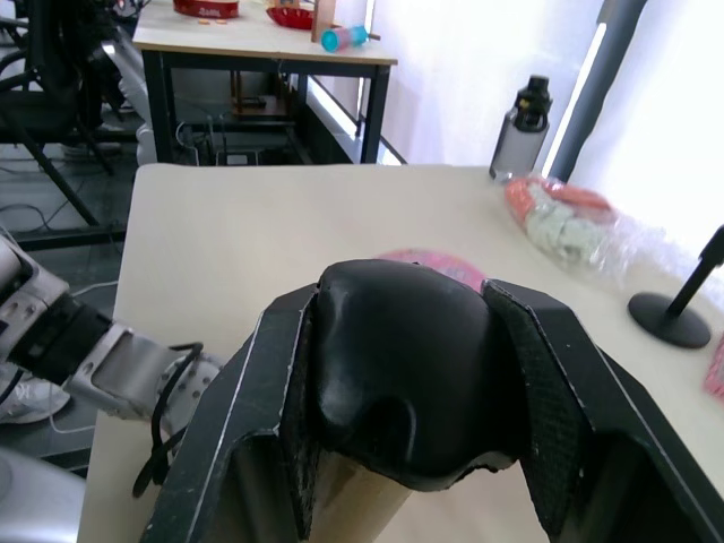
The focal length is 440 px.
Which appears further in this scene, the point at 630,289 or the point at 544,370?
the point at 630,289

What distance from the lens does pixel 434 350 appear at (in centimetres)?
7.1

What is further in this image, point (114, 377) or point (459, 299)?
point (114, 377)

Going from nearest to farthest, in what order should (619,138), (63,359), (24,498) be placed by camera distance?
(63,359) < (24,498) < (619,138)

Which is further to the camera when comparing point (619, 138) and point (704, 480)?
point (619, 138)

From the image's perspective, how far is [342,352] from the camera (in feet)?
0.234

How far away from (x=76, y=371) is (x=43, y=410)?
1071mm

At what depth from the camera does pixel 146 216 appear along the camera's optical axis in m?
0.662

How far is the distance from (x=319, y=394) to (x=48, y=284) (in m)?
0.346

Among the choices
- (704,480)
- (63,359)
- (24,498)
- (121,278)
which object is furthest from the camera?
(121,278)

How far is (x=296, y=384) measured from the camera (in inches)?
2.60

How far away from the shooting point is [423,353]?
0.232 feet

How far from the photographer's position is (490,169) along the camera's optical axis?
0.932 m

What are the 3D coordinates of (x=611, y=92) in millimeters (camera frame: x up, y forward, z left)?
(378, 936, -537)

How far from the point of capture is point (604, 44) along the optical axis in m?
0.914

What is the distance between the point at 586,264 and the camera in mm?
643

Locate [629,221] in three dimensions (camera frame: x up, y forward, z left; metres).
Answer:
(0.071, 0.659, -0.405)

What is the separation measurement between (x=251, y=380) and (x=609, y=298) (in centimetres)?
67.4

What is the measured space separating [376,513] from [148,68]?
155.7 centimetres

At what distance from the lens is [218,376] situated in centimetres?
6.6

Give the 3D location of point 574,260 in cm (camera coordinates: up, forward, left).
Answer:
(1.1, 65.8, -31.9)

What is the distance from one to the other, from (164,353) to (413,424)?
1.088 ft
